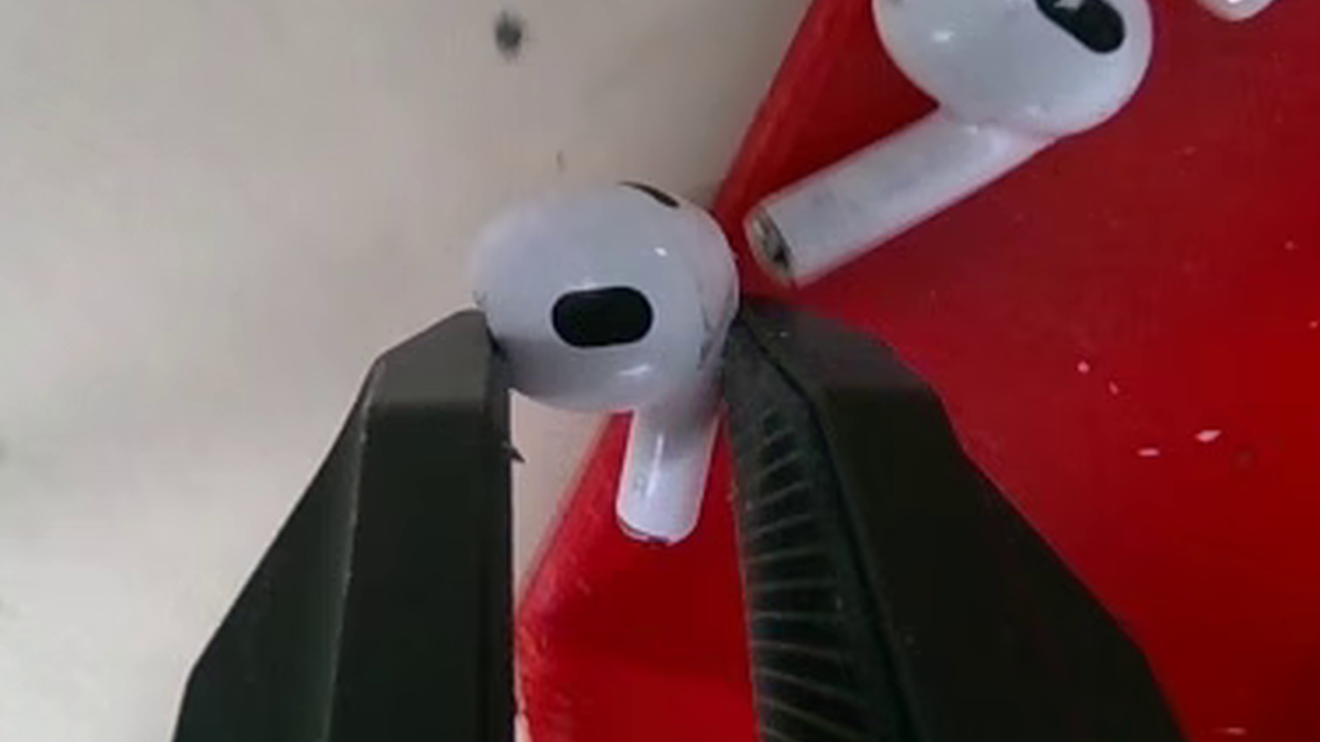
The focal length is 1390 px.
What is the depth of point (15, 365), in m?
0.128
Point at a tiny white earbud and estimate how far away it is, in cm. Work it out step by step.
Location: (607, 323)
Opposite edges: (538, 398), (735, 314)
Apparent span = √((735 - 538)² + (398 - 314)²) = 214 px
Physical span ≈ 1.5 cm
Distance = focal length × physical span / apparent span = 1390 × 1.5 / 214 = 9.7 cm
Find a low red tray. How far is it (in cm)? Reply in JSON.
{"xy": [1262, 446], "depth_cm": 13.4}
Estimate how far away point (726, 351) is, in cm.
9.7
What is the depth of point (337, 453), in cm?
8.0
